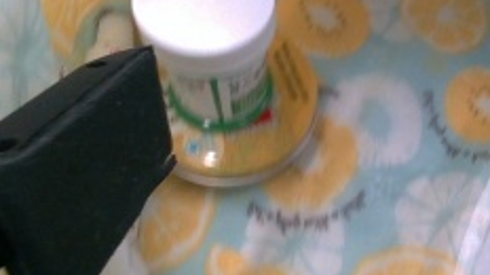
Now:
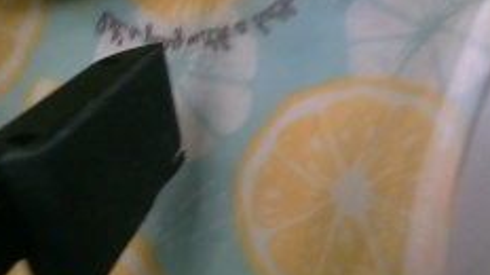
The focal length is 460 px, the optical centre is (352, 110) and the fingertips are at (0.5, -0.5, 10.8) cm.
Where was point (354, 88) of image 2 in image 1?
[402, 254]
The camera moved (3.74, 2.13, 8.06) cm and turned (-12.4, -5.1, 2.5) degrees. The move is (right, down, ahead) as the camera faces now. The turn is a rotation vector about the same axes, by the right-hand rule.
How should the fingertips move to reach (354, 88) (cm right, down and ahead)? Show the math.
Same point in image 1: (402, 254)
Lens distortion: small
With the camera's turn undone = (402, 254) rotated by (12.4, 5.1, -2.5) degrees = (445, 148)
Disparity in x = 445 - 354 = 91 px
Pixels from centre = 445 - 352 = 93 px
Depth = (focal length × move right - pixels from centre × move ahead) / disparity = (460 × 3.74 - 93 × 8.06) / 91 = (1720.4 - 749.58) / 91 = 970.82 / 91 = 10.7 cm
Right of the camera = (x - centre x) × depth / focal length = (354 - 352) × 10.7 / 460 = 0.0 cm
Down from the camera = (y - centre y) × depth / focal length = (88 - 110) × 10.7 / 460 = -0.5 cm
Offset = (right, down, depth) - fingertips = (0.0, -0.5, 10.7) - (0.5, -0.5, 10.8) = (-0.5, 0.0, -0.1) cm
If I closed now, would that point be between the fingertips? yes
